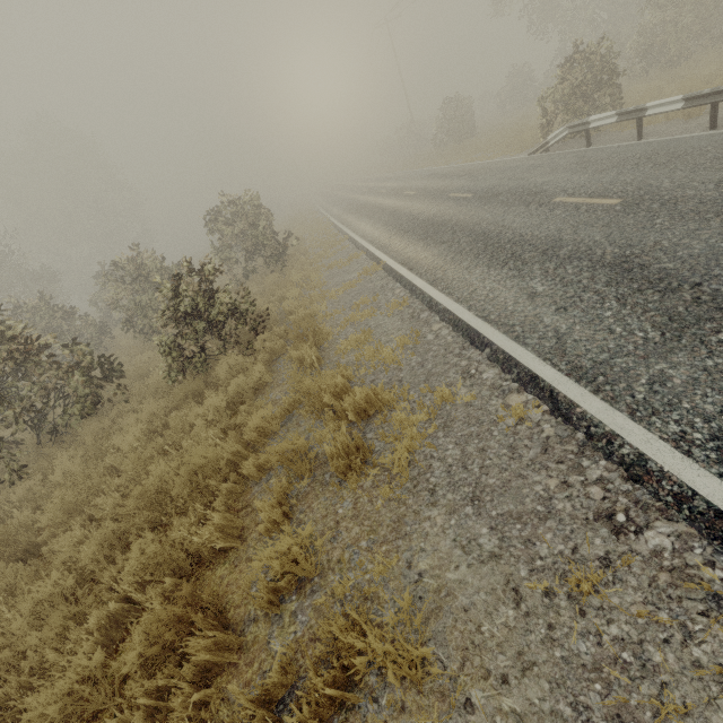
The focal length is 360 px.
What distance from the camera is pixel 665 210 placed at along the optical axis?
18.2 feet

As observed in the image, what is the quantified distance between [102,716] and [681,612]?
458 cm

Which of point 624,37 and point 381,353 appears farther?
point 624,37

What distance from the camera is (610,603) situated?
2.25 metres

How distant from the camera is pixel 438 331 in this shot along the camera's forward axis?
5887mm

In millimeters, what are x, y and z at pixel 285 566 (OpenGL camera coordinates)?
(-628, -1688, -2977)

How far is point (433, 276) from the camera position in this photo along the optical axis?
755cm

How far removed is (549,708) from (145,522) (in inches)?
185

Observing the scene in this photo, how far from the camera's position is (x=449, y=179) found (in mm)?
16312

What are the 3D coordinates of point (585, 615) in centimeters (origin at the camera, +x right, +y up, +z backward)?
(140, -159, -226)

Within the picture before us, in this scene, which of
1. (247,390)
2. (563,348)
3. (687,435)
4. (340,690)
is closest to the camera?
(340,690)

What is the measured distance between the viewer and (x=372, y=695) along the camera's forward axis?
2365 mm

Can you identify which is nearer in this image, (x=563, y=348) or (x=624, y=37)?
(x=563, y=348)

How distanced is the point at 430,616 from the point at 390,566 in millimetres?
490

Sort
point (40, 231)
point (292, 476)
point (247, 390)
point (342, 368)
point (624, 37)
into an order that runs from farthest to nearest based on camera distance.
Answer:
point (40, 231) → point (624, 37) → point (247, 390) → point (342, 368) → point (292, 476)

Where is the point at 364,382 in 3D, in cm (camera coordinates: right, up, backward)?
(4, -32, -552)

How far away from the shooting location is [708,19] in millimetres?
15812

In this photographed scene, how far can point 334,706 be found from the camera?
2365 mm

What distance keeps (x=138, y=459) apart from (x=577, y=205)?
929cm

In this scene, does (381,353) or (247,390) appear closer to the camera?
(381,353)

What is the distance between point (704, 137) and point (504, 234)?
192 inches

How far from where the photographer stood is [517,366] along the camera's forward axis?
424 cm
